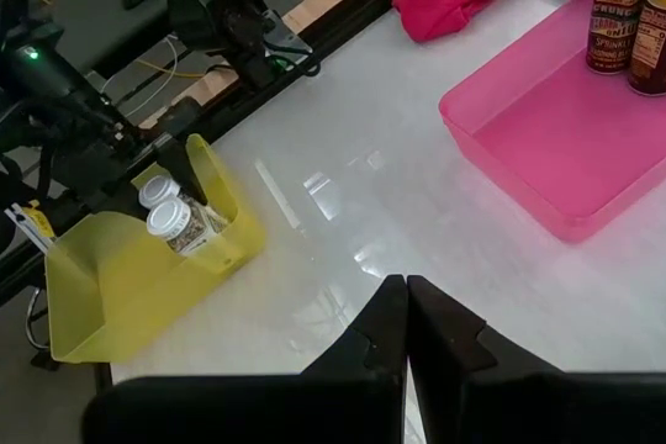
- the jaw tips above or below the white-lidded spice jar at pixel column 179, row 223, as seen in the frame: below
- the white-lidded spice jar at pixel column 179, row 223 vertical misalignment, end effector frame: 8.3 cm down
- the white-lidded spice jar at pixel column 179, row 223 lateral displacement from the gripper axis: 20.0 cm to the left
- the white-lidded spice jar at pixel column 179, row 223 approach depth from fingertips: 27.3 cm
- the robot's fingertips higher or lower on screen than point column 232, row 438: higher
